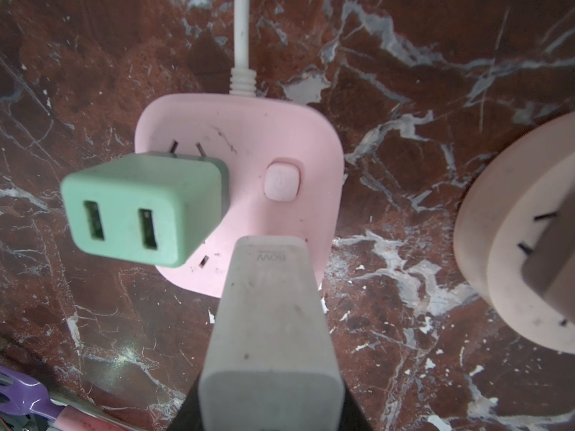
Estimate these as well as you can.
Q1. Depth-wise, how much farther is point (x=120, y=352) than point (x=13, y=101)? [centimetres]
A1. 7.3 cm

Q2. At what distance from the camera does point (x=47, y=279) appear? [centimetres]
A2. 18.6 cm

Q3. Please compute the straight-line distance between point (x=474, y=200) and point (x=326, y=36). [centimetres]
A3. 10.0 cm

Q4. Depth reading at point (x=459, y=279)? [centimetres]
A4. 14.9 cm

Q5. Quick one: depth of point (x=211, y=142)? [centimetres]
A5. 10.2 cm

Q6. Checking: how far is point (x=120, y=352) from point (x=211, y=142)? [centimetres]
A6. 21.7 cm

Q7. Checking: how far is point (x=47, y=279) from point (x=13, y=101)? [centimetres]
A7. 13.1 cm

